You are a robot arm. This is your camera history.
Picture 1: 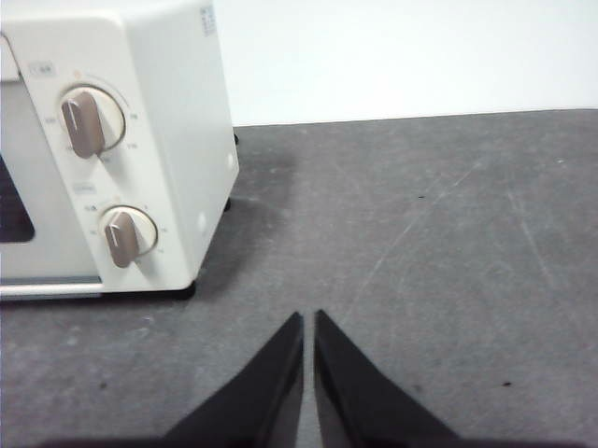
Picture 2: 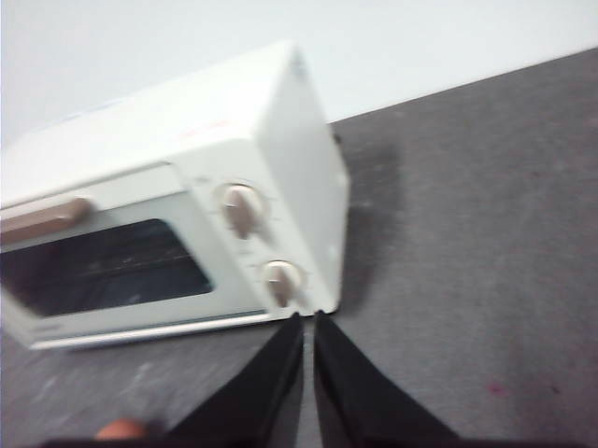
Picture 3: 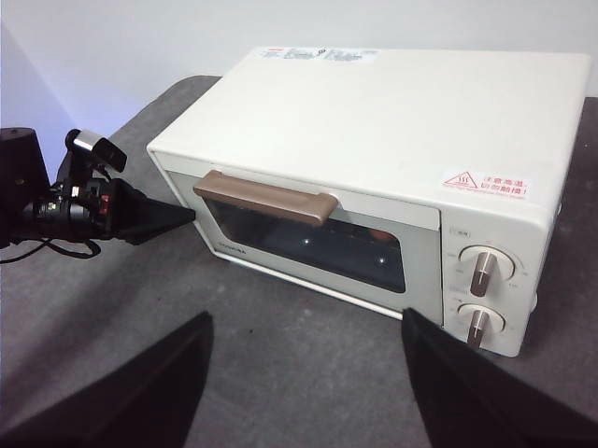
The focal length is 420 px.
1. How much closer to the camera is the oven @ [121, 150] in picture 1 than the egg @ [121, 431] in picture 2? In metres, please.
0.08
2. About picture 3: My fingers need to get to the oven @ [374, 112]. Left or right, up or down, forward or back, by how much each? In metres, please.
right 0.06, up 0.03, forward 0.28
